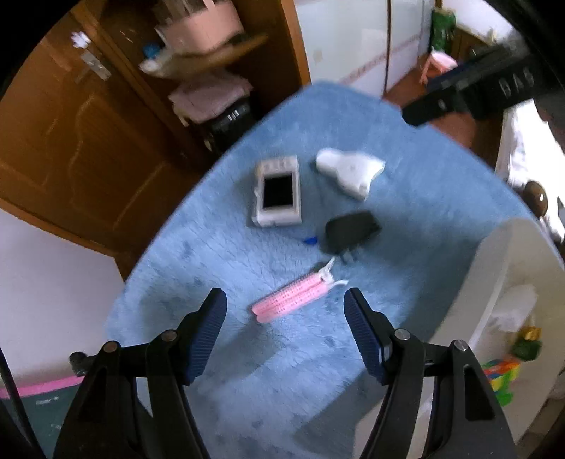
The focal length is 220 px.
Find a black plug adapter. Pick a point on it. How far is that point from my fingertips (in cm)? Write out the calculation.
Where the fingertips would meet: pixel (282, 293), depth ≈ 13.1 cm
Black plug adapter: pixel (351, 231), depth ≈ 21.6 cm
Forward = object depth - fingertip depth = 21.6 - 13.1 = 8.5 cm
Right of the fingertips ≈ 7.1 cm
Down from the fingertips ≈ -4.0 cm
Total distance = √(forward² + right² + down²) = √(8.5² + 7.1² + (-4.0)²) = 11.8 cm
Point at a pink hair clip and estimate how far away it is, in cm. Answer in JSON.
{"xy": [295, 298], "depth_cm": 21.0}
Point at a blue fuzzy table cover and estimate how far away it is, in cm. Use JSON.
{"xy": [423, 197], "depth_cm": 22.6}
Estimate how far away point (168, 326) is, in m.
0.247
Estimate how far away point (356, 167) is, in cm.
23.8
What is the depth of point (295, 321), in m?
0.220
